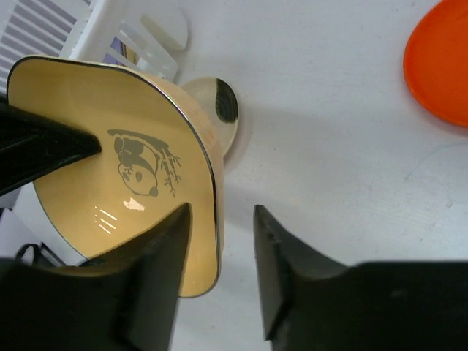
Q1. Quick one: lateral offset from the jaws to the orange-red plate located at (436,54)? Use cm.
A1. Right by 19.9 cm.

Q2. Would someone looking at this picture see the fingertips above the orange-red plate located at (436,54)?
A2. No.

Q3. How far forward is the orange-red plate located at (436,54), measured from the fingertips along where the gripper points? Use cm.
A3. 18.5 cm.

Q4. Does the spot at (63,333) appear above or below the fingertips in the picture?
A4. Below.

